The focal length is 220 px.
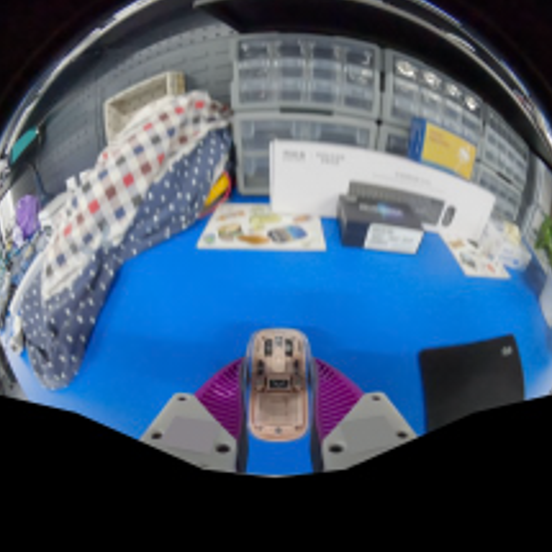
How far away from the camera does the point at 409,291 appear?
0.941 ft

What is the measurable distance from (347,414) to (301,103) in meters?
0.458

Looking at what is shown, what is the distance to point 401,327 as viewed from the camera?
0.244 meters

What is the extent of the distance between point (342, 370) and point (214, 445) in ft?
0.578

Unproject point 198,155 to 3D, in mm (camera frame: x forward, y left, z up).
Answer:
(361, 145, 226)

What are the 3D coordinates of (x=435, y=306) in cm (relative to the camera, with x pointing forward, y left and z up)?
(26.3, -23.1, -4.5)

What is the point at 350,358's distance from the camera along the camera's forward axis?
0.221 m

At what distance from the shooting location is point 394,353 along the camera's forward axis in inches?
8.67

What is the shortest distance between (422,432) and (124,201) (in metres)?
0.508

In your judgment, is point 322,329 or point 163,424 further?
point 322,329

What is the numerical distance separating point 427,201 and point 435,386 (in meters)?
0.354

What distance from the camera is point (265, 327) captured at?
0.826 ft

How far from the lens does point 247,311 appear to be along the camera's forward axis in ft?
0.879

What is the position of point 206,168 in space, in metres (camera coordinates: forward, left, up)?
(0.368, 0.128, 0.199)

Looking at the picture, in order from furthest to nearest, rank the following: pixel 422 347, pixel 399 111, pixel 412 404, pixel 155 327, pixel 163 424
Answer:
1. pixel 399 111
2. pixel 155 327
3. pixel 422 347
4. pixel 412 404
5. pixel 163 424

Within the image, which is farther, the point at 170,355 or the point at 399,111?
the point at 399,111

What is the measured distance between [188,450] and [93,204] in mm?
366

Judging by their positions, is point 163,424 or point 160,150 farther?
point 160,150

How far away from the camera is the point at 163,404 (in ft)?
0.589

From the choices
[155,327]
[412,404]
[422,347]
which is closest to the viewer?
[412,404]

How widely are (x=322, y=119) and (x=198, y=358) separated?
1.442 ft

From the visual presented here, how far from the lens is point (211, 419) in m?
0.081

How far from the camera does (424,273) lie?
31.3 centimetres
